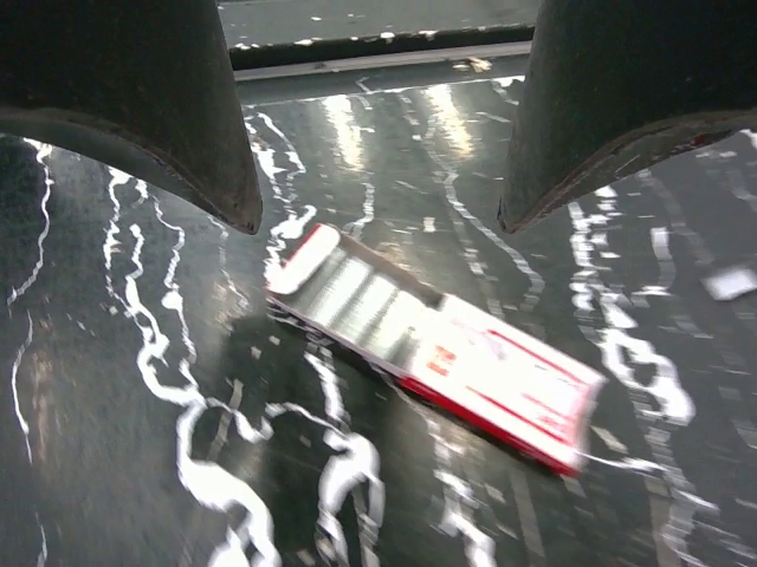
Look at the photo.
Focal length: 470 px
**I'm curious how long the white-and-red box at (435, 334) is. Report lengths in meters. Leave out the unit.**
0.14

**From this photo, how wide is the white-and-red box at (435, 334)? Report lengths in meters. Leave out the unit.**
0.05

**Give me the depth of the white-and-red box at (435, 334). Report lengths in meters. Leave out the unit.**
0.18

